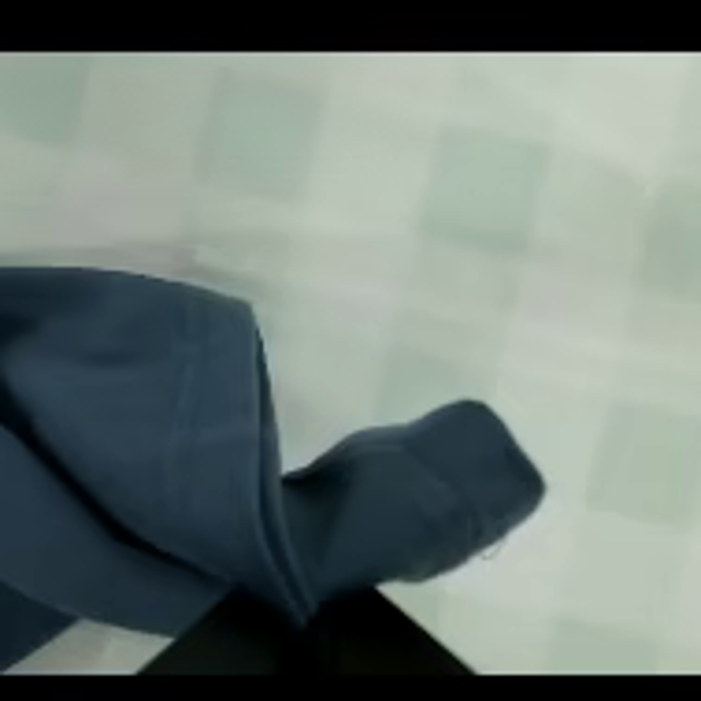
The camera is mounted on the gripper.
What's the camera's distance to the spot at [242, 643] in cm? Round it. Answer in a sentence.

It's about 14cm away.

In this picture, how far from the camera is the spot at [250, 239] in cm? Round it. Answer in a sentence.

The depth is 30cm.

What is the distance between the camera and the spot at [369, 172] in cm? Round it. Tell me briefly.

About 31cm.

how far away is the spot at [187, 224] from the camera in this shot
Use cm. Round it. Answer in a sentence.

I'd say 30cm.

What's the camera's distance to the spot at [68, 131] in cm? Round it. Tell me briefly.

Roughly 29cm.

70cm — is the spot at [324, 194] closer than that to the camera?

Yes.

